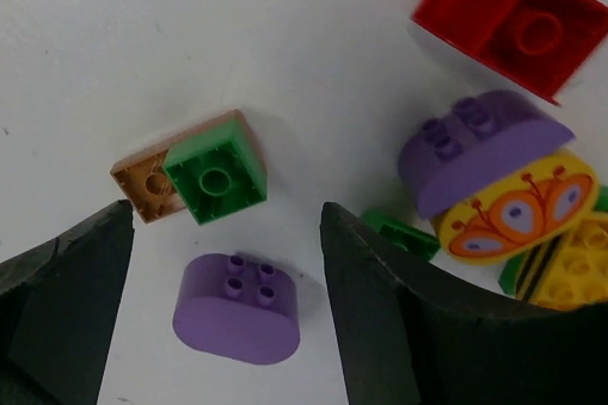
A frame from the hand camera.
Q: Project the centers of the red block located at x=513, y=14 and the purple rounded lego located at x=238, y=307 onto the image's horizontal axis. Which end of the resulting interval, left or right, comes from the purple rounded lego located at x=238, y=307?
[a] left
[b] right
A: a
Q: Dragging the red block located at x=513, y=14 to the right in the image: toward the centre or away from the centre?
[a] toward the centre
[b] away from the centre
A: b
